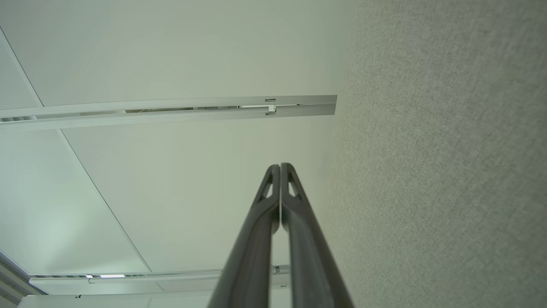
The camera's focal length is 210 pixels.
(1) Report the depth value at the spot at (80, 232). Round it.
Solution: Maybe 97cm.
(2) Report the depth value at the spot at (212, 31). Round it.
Solution: Maybe 59cm.
(3) Report the depth value at the spot at (381, 204). Round it.
Solution: Maybe 23cm.
(4) Report the depth value at the spot at (275, 115). Round it.
Solution: Maybe 74cm.
(5) Report the depth value at the spot at (263, 69). Round it.
Solution: Maybe 65cm.
